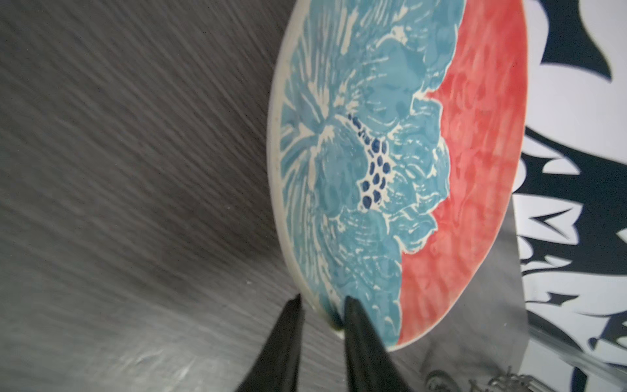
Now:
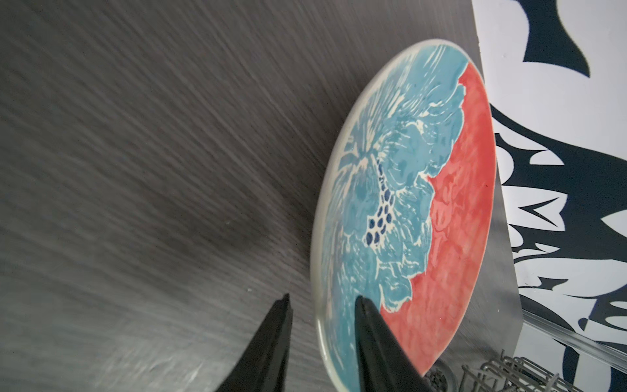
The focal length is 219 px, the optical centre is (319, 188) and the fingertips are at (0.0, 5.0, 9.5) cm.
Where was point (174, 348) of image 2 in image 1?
[165, 341]
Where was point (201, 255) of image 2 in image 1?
[199, 240]
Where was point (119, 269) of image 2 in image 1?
[107, 248]
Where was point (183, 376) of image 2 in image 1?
[173, 372]
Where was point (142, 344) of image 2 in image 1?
[130, 334]
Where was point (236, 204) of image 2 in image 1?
[239, 188]
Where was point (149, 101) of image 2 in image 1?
[149, 67]
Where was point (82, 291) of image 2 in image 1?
[65, 270]
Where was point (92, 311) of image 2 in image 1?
[76, 293]
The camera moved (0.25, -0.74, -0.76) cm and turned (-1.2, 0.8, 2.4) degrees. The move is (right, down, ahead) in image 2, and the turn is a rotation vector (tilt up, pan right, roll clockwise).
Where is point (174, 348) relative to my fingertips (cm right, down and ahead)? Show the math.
Match in image 1: (165, 341)
Lens distortion: small
With the camera's turn undone = (165, 341) rotated by (1.2, -0.8, -2.4) degrees = (169, 342)
Shift in y = 342 - 348 = -6 px, too small to triangulate
Depth by eye ~ 9.6 cm
Right of the camera ~ -6.3 cm
Down from the camera ~ 6.5 cm
Offset = (right, down, depth) - fingertips = (-6.3, 6.5, 9.6) - (0.0, 5.0, 9.5) = (-6.3, 1.5, 0.1) cm
Between the fingers? no
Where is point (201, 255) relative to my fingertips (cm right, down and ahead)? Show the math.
Match in image 1: (199, 240)
Lens distortion: small, but non-square pixels can throw off triangulation
Depth by eye ~ 9.7 cm
Right of the camera ~ -5.2 cm
Down from the camera ~ 2.8 cm
Offset = (right, down, depth) - fingertips = (-5.2, 2.8, 9.7) - (0.0, 5.0, 9.5) = (-5.2, -2.2, 0.2) cm
Between the fingers? no
